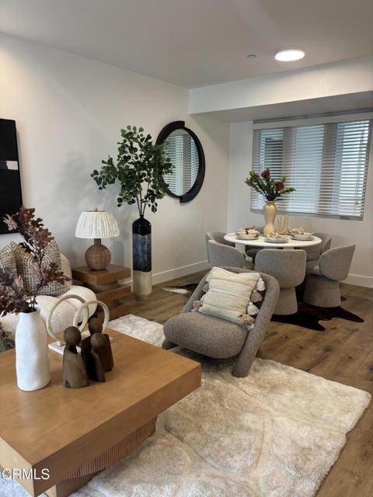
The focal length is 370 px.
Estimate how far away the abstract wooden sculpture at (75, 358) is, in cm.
186.1
